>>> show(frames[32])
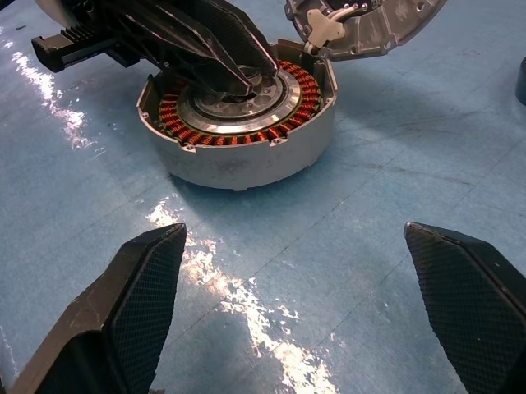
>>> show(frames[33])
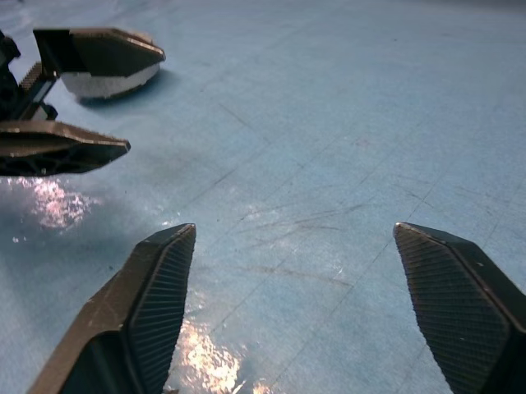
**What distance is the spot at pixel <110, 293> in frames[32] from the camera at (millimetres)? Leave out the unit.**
64

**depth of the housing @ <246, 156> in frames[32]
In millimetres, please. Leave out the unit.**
130

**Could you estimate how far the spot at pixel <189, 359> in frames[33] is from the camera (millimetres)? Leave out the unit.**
139

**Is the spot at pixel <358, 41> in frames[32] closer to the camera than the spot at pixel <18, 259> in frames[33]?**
yes

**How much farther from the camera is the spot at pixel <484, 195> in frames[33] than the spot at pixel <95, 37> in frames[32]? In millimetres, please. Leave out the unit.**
29

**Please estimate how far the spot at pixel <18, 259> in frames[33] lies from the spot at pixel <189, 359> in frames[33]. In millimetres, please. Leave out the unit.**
120

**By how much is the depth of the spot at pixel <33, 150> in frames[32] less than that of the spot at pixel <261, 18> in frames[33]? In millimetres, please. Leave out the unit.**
229

